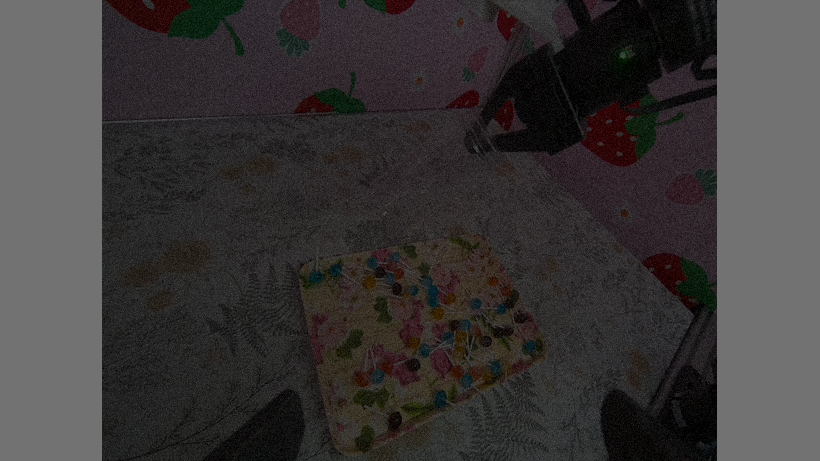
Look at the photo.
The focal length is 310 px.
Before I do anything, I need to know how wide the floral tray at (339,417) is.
29.2 cm
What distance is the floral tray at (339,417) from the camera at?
30.6 cm
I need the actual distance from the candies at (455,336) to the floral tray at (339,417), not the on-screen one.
15.3 cm
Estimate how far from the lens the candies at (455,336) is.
39.9 cm
